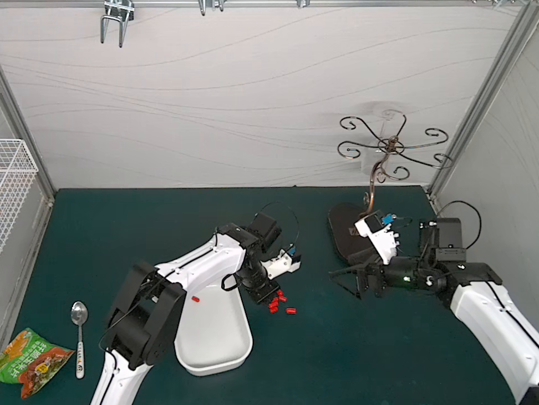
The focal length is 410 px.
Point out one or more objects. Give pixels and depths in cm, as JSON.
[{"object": "green snack packet", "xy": [30, 361], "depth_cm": 85.8}, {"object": "copper wire jewelry stand", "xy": [391, 150], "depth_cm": 88.1}]
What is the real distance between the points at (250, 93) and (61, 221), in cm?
65.3
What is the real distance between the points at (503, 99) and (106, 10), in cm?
92.8
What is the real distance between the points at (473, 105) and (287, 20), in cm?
54.1
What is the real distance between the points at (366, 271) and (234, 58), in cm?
57.1
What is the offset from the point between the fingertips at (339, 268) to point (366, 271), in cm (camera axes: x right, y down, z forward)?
2.0, -0.4, -9.8
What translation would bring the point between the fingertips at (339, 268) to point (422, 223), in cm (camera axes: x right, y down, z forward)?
10.8, -8.8, -12.4
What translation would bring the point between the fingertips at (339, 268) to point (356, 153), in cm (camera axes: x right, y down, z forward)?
4.2, -23.6, 2.6
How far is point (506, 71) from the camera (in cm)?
95.0
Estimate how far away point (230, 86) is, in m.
0.989
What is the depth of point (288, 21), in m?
0.883
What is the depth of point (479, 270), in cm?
60.6
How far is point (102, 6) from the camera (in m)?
0.794
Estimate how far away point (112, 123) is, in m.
1.073
